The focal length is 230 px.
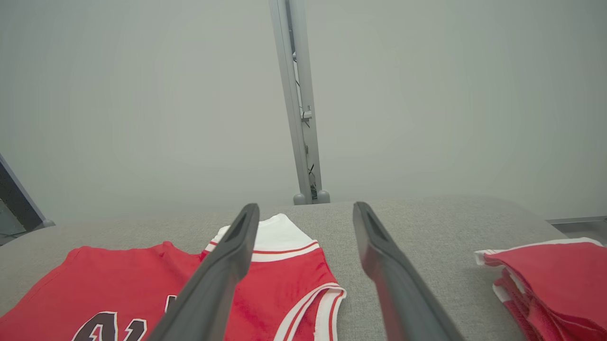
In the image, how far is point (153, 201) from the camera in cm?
77.2

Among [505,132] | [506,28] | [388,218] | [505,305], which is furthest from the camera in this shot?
[505,132]

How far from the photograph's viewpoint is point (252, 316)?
22.8 cm

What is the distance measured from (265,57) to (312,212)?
42.2 centimetres

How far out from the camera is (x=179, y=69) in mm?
599

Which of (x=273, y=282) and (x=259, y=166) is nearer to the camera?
(x=273, y=282)

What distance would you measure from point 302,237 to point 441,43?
1.853ft

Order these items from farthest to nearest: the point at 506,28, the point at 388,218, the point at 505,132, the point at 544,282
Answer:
1. the point at 505,132
2. the point at 506,28
3. the point at 388,218
4. the point at 544,282

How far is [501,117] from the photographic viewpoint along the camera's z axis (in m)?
0.597

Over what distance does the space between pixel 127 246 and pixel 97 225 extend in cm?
19.1

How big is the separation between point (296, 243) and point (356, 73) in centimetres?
47.1

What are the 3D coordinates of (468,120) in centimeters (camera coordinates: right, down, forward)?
(43.9, -18.2, 60.7)

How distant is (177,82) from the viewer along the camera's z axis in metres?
0.613

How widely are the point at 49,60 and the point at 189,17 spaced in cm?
42.3

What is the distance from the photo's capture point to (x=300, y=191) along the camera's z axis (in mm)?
742

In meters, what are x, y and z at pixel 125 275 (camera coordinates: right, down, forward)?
(-0.238, 0.117, 0.307)

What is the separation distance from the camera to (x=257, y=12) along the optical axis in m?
0.540

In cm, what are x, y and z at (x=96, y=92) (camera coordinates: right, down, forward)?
(-57.2, -26.7, 62.9)

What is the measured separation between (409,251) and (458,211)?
0.140 meters

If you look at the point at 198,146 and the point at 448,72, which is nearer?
the point at 448,72

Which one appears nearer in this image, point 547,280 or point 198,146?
point 547,280

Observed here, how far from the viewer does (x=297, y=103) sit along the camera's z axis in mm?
630

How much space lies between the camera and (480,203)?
382mm
